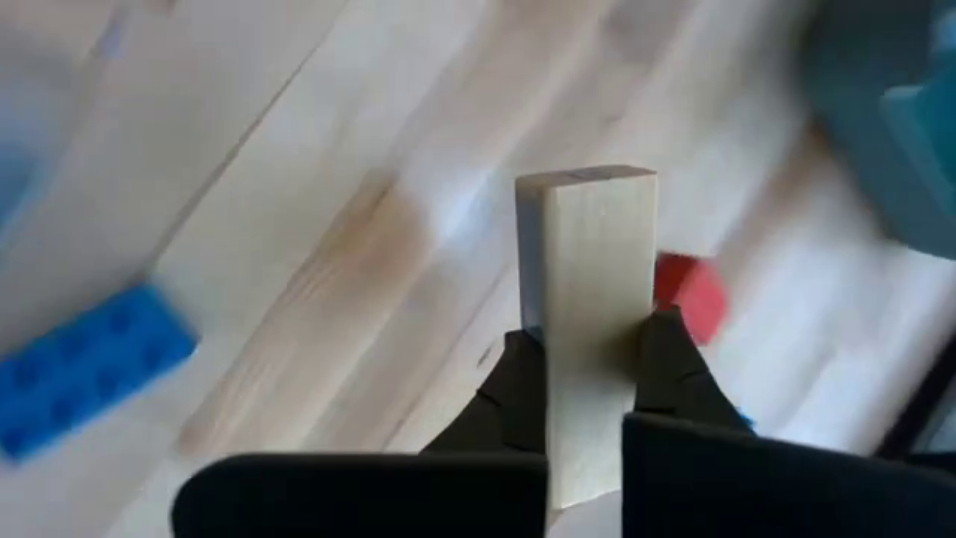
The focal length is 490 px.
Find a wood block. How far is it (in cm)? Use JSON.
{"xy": [589, 206], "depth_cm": 9.1}
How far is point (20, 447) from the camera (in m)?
0.157
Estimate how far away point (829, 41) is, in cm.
24.8
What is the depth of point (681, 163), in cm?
25.4
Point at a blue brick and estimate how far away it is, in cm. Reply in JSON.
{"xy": [84, 366], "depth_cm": 16.1}
